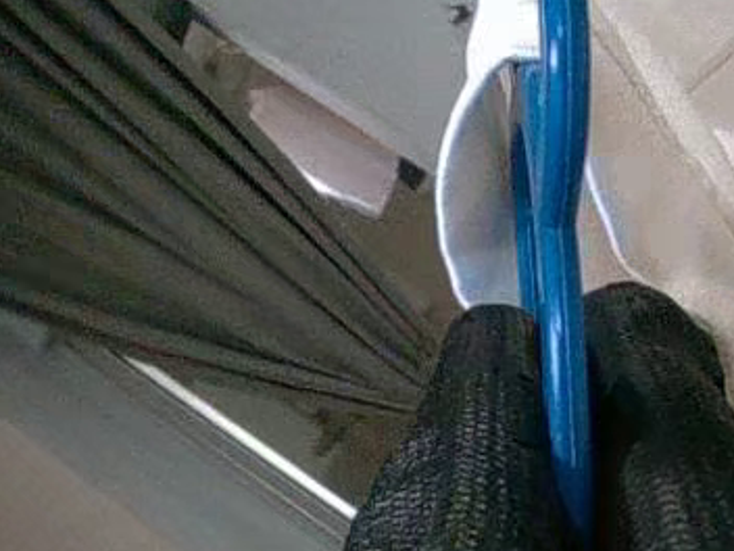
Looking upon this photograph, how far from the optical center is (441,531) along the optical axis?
5.9 cm

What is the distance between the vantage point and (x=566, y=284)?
7.6 centimetres

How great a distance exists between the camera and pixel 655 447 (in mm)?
63

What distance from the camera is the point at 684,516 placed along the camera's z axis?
58mm

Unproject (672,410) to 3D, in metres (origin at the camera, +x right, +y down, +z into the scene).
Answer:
(0.025, 0.011, 0.066)

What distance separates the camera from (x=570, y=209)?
79 mm

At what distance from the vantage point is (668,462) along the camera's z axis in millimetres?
61

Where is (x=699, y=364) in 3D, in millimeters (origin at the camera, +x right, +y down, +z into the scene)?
(31, 8, 75)

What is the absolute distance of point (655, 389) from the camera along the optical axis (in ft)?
0.23

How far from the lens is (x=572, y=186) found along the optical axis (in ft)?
0.26

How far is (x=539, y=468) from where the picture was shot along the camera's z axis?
2.52 inches

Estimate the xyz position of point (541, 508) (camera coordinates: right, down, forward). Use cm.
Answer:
(1.3, 1.7, 6.0)
